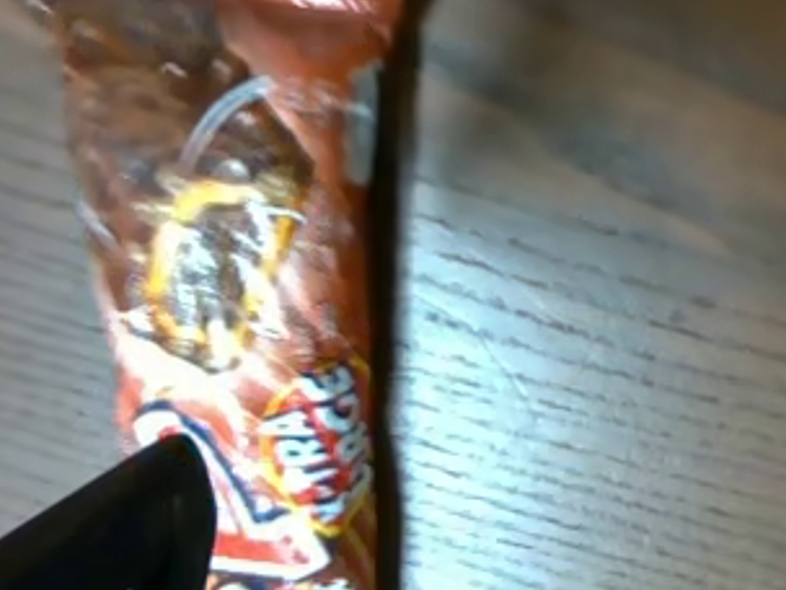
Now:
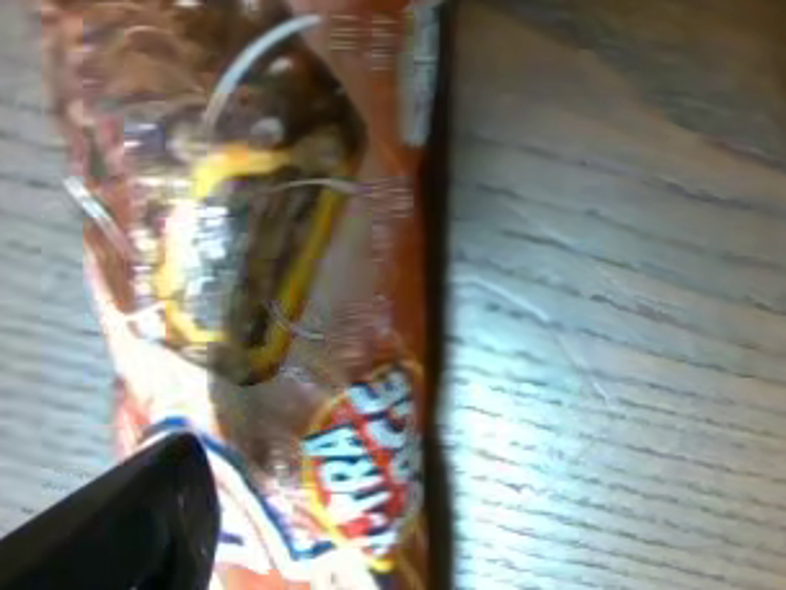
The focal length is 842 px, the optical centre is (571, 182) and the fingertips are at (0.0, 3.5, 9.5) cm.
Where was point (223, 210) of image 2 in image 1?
[198, 232]
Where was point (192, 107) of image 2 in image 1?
[173, 149]
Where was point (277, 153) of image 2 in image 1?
[242, 188]
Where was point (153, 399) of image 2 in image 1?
[144, 384]
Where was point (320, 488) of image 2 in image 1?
[276, 462]
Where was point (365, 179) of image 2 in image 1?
[314, 210]
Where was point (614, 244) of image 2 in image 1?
[531, 267]
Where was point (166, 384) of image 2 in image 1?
[153, 371]
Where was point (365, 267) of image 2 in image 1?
[314, 281]
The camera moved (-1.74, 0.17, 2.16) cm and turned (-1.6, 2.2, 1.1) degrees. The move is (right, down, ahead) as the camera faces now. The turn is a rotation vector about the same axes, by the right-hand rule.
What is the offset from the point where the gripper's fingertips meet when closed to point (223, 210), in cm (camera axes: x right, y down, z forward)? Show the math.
Same point in image 1: (198, 232)
Lens distortion: small
With the camera's turn undone = (198, 232) rotated by (1.6, -2.2, -1.1) degrees = (160, 217)
Parallax in x = 160 - 223 = -63 px
Pixels from centre = 160 - 571 = -411 px
Depth = (focal length * move right - pixels from centre * move ahead) / parallax = (842 * (-1.74) - (-411) * 2.16) / (-63) = (-1465.08 - (-887.76)) / (-63) = -577.32 / (-63) = 9.2 cm
Right of the camera = (x - centre x) * depth / focal length = (223 - 571) * 9.2 / 842 = -3.8 cm
Down from the camera = (y - centre y) * depth / focal length = (210 - 182) * 9.2 / 842 = 0.3 cm
Offset = (right, down, depth) - fingertips = (-3.8, 0.3, 9.2) - (0.0, 3.5, 9.5) = (-3.8, -3.2, -0.3) cm
Between the fingers? no
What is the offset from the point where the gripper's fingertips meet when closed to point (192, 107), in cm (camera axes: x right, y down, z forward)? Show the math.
Same point in image 1: (173, 149)
Lens distortion: small
With the camera's turn undone = (173, 149) rotated by (1.6, -2.2, -1.1) degrees = (131, 133)
Parallax in x = 131 - 192 = -61 px
Pixels from centre = 131 - 571 = -440 px
Depth = (focal length * move right - pixels from centre * move ahead) / parallax = (842 * (-1.74) - (-440) * 2.16) / (-61) = (-1465.08 - (-950.4)) / (-61) = -514.68 / (-61) = 8.4 cm
Right of the camera = (x - centre x) * depth / focal length = (192 - 571) * 8.4 / 842 = -3.8 cm
Down from the camera = (y - centre y) * depth / focal length = (107 - 182) * 8.4 / 842 = -0.7 cm
Offset = (right, down, depth) - fingertips = (-3.8, -0.7, 8.4) - (0.0, 3.5, 9.5) = (-3.8, -4.2, -1.1) cm
Between the fingers? no
